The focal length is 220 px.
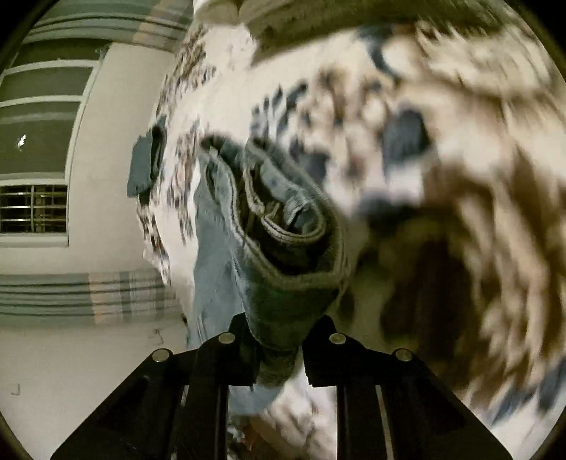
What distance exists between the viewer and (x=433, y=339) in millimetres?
109

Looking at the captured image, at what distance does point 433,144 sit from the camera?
0.107 m

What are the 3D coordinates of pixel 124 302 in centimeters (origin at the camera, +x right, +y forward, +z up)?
(-109.5, 119.3, -44.6)

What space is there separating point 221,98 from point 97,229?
4.179 ft

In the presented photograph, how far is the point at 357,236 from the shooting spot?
15.4cm

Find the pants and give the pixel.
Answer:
[283, 247]

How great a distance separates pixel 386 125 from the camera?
12.9 centimetres

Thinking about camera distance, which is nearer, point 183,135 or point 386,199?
point 386,199

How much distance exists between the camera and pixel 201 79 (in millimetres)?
408

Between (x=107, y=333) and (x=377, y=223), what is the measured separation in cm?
173.5

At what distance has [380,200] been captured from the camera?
14.0 centimetres

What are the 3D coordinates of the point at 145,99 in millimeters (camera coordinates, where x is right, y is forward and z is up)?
(-871, 993, 899)

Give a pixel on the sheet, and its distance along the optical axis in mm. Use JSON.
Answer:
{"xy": [442, 124], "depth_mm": 99}

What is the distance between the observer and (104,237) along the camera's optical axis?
3.457ft

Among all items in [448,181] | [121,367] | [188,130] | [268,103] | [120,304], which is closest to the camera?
[448,181]

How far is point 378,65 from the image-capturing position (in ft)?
0.406

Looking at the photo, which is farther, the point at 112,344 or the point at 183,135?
the point at 112,344

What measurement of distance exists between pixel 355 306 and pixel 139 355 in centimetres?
154.8

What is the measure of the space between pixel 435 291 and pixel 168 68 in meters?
1.340
